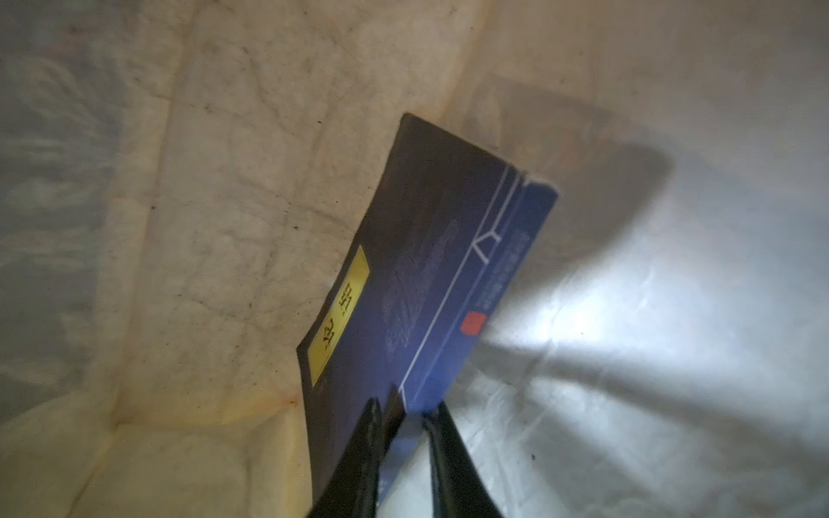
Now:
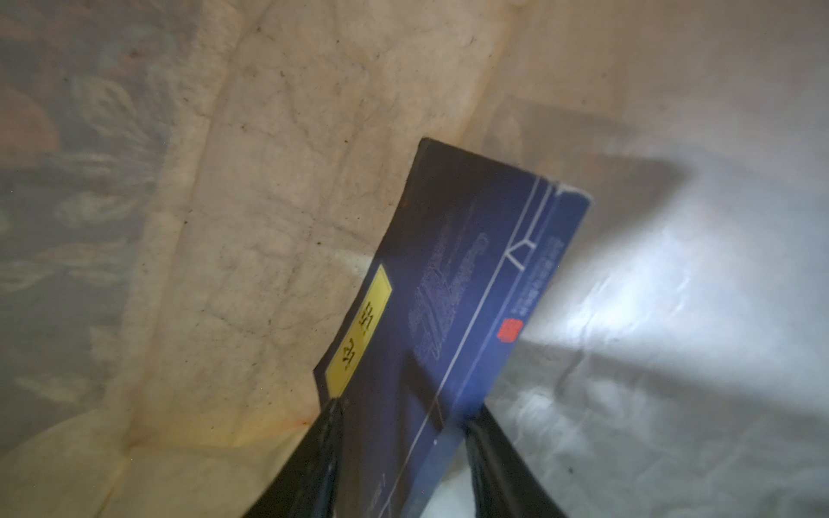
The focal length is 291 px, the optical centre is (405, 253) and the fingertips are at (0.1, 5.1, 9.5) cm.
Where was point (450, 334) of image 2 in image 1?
[418, 323]
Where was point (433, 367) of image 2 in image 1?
[401, 354]
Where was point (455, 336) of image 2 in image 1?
[422, 325]
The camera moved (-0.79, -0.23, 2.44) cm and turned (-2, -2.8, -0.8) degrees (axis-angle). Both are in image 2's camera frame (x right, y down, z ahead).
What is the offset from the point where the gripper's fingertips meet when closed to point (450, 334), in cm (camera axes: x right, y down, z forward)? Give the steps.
Same point in image 1: (418, 323)
Lens distortion: small
Corrected for the turn = (418, 323) rotated by (2, 2.8, 0.8) degrees = (431, 313)
Parallax in y = 313 − 334 = -21 px
Pixels from centre = 313 − 253 = 60 px
Depth = (focal length × move down − pixels from centre × move ahead) / parallax = (291 × (-0.23) − 60 × 2.44) / (-21) = (-66.93 − 146.4) / (-21) = -213.33 / (-21) = 10.2 cm
Right of the camera ≈ 1.6 cm
Down from the camera ≈ 2.6 cm
From the fingertips = (right, down, depth) − fingertips = (1.6, 2.6, 10.2) − (0.1, 5.1, 9.5) = (1.5, -2.5, 0.7) cm
Would closing now pinch that exact spot? no
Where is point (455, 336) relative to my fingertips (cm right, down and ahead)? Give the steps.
Same point in image 1: (422, 325)
Lens distortion: small
Corrected for the turn = (422, 325) rotated by (2, 2.8, 0.8) degrees = (435, 315)
Parallax in y = 315 − 336 = -21 px
Pixels from centre = 315 − 253 = 62 px
Depth = (focal length × move down − pixels from centre × move ahead) / parallax = (291 × (-0.23) − 62 × 2.44) / (-21) = (-66.93 − 151.28) / (-21) = -218.21 / (-21) = 10.4 cm
Right of the camera ≈ 1.8 cm
Down from the camera ≈ 2.8 cm
From the fingertips = (right, down, depth) − fingertips = (1.8, 2.8, 10.4) − (0.1, 5.1, 9.5) = (1.7, -2.3, 0.9) cm
Would closing now pinch that exact spot? no
